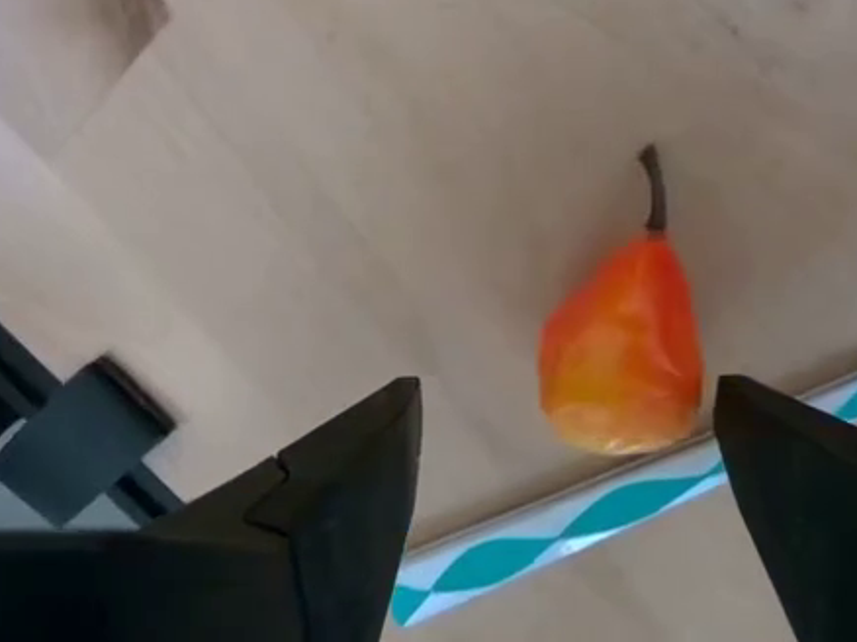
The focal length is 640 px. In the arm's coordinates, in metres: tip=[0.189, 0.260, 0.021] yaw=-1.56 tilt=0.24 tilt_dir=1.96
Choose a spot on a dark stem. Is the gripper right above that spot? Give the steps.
Dark stem: pixel (656, 222)
Going straight down, the gripper lands at: (567, 403)
Error right in the picture ≈ 0.012 m
Error up in the picture ≈ 0.026 m
Picture right, in the arm's axes = (cos(yaw), sin(yaw)) = (cos(-1.56), sin(-1.56)) = (0.011, -1.000)
Picture up, in the arm's axes = (-sin(yaw), cos(yaw)) = (1.000, 0.011)
Move = error right * picture right + error up * picture up = 0.012 * (0.011, -1.000) + 0.026 * (1.000, 0.011) = (0.026, -0.012) m
New position = tip + move = (0.189, 0.260) + (0.026, -0.012) = (0.215, 0.248) m
Length of the move = sqrt(0.026^2 + (-0.012)^2) = 0.029 m
Lined up (within 0.02 m)? 0.029 >= 0.02, so no
